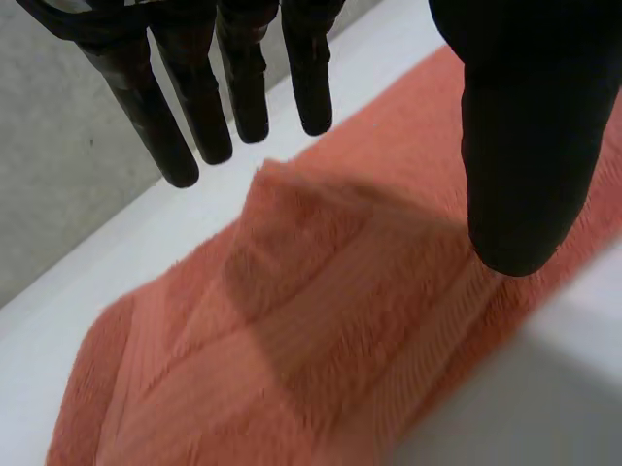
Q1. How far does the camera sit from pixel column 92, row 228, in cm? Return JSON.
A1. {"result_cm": 57.9}

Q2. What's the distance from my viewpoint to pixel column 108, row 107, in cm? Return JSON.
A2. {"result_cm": 54.2}

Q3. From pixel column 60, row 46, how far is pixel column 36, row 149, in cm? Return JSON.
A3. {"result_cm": 14.2}

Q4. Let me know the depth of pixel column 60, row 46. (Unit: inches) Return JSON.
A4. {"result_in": 19.6}

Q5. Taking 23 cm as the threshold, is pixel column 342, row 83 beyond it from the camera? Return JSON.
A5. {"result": true}

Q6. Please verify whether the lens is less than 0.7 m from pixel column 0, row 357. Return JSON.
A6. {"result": true}

